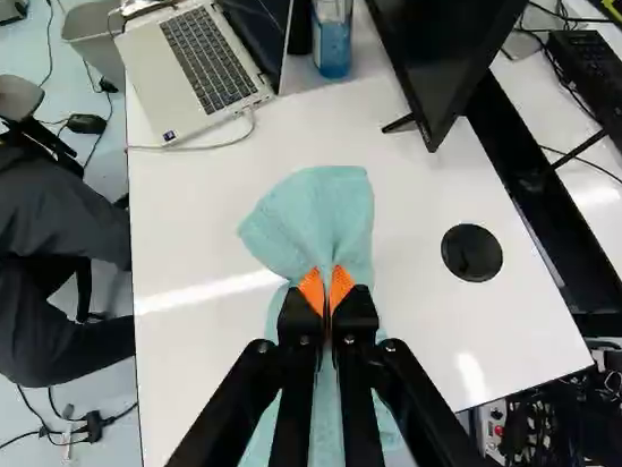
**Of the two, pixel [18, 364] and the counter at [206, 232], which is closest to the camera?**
counter at [206, 232]

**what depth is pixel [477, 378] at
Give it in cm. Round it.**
34

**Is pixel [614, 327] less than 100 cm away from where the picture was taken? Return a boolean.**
True

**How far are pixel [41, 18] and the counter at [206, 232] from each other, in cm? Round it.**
265

